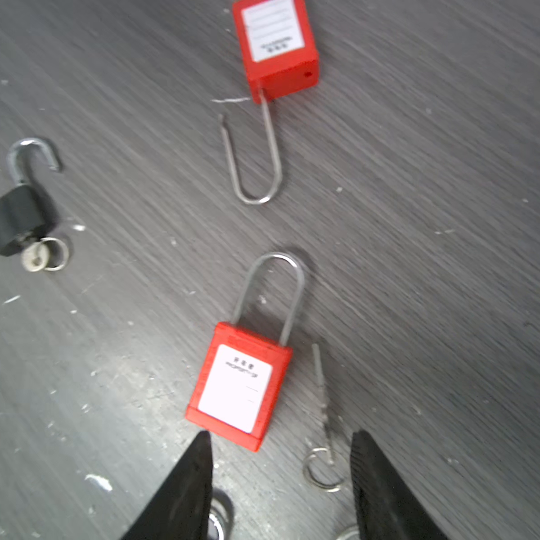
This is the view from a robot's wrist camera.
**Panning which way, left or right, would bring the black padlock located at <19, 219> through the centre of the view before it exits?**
left

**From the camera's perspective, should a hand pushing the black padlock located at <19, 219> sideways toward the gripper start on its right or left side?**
left

